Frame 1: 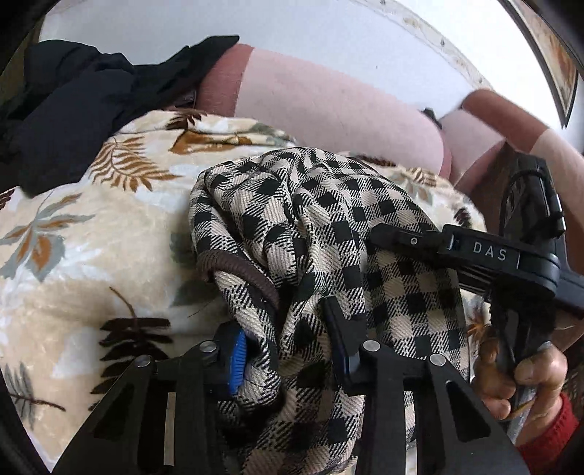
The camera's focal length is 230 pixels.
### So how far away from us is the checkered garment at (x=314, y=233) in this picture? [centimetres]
13.4

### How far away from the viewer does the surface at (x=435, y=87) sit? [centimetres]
60.4

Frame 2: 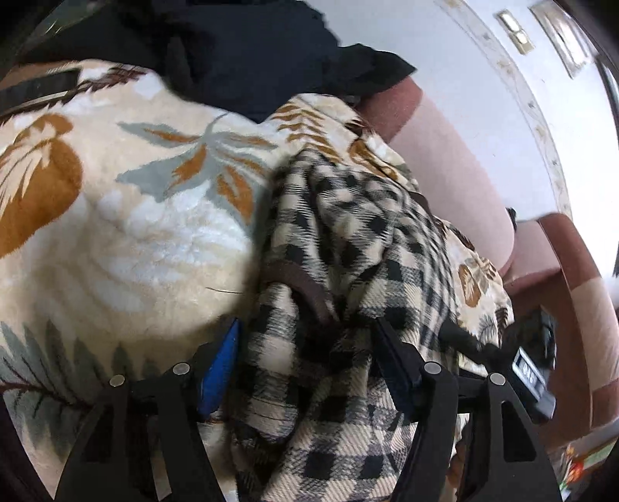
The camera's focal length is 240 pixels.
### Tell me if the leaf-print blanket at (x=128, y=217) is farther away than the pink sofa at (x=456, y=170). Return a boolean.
false

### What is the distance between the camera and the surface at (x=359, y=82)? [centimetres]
37.6

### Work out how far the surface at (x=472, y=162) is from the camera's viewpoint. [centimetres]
49.0

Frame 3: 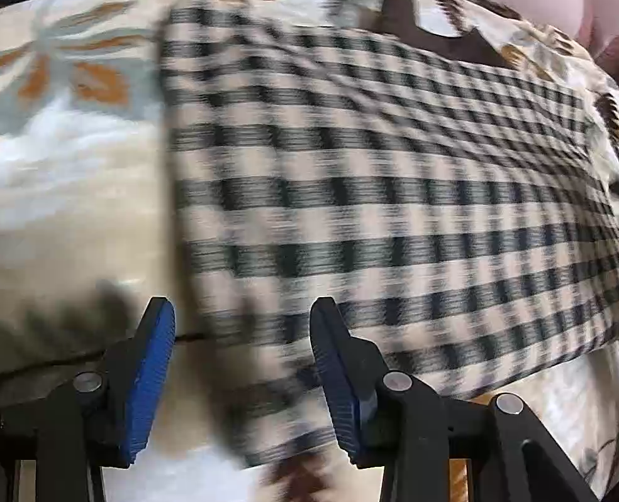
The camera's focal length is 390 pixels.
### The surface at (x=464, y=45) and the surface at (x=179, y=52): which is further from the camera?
surface at (x=464, y=45)

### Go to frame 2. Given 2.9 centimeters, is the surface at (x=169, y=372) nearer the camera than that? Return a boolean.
false

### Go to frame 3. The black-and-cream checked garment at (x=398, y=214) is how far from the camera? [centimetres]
19.5

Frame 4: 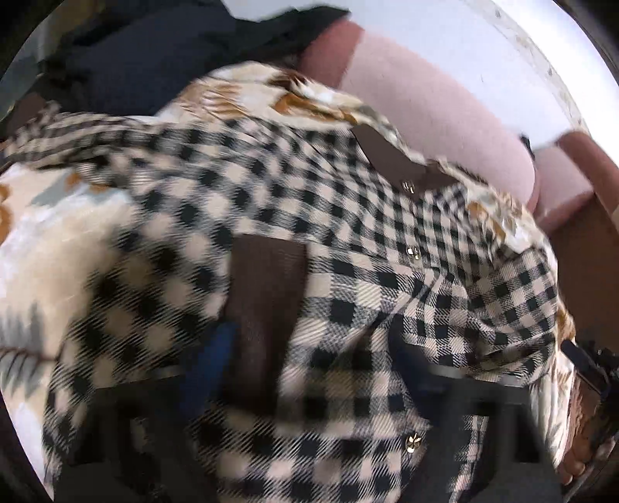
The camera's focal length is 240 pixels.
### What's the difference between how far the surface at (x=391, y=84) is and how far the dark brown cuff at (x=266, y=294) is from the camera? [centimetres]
25.8

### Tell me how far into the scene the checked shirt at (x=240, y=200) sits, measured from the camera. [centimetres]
14.8

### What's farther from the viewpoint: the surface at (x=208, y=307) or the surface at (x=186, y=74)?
surface at (x=186, y=74)

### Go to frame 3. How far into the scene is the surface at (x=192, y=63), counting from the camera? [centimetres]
20.2

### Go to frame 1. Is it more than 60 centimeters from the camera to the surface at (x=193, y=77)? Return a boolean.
false

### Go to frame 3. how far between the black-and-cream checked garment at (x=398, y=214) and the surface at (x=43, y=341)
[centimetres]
17.7

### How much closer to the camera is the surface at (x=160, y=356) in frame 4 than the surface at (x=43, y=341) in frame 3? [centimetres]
4.5

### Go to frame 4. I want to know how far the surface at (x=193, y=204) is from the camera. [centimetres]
13.1

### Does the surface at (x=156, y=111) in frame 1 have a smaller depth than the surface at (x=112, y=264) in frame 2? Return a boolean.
false

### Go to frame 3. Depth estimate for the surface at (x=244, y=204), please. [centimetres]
17.0

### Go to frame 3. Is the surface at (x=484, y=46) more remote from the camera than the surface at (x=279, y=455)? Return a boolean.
true

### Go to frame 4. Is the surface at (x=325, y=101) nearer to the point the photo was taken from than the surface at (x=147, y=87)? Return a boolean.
false

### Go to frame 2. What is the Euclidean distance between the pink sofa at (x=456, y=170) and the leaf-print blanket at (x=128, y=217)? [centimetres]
65.3

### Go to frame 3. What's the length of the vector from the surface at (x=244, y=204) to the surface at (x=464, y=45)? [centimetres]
35.4

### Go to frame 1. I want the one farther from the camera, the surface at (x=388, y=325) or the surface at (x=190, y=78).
surface at (x=190, y=78)

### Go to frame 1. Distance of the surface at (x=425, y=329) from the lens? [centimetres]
12.9

